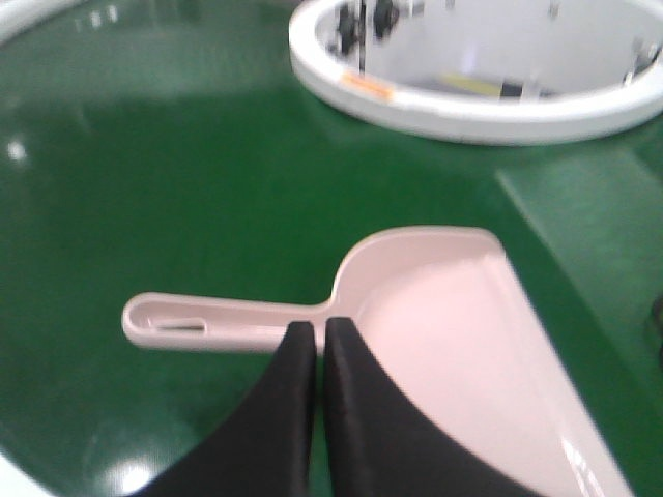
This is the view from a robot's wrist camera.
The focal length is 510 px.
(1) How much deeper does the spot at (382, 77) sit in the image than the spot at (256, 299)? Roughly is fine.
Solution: 66 centimeters.
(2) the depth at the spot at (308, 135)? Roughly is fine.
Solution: 62 centimeters.
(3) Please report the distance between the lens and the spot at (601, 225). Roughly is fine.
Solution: 48 centimeters.
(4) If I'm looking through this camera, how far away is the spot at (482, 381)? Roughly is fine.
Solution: 36 centimeters.
